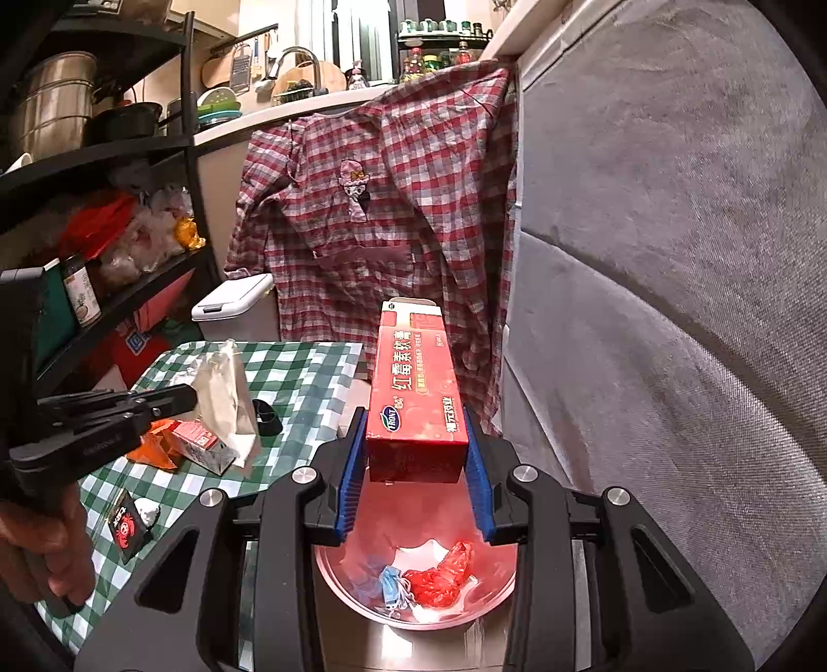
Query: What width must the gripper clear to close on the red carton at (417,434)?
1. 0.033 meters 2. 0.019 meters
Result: 1.
